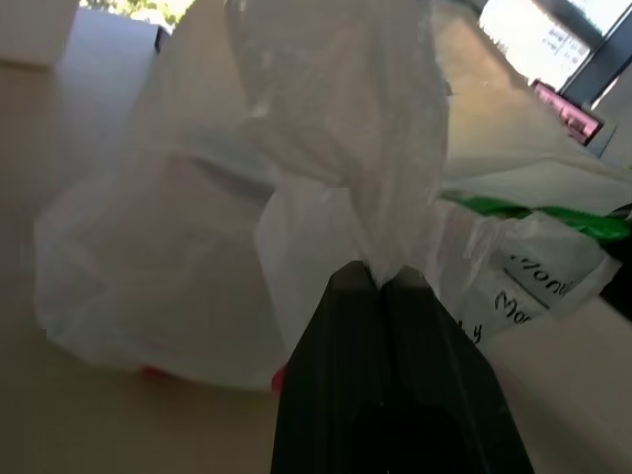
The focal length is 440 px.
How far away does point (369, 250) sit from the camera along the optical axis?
8.9 cm

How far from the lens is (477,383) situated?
62 millimetres

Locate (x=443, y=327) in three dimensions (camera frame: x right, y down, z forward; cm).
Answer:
(2.1, 1.5, 6.9)

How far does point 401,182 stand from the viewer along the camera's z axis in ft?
0.30

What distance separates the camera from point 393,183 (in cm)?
9.0

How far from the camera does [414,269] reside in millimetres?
86

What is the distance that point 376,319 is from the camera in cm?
7.2

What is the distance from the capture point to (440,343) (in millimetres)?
66

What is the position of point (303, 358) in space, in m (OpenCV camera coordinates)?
(-0.002, 0.019, 0.068)

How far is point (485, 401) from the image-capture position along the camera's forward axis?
6.0 centimetres

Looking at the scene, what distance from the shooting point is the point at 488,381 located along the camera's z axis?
0.205 feet
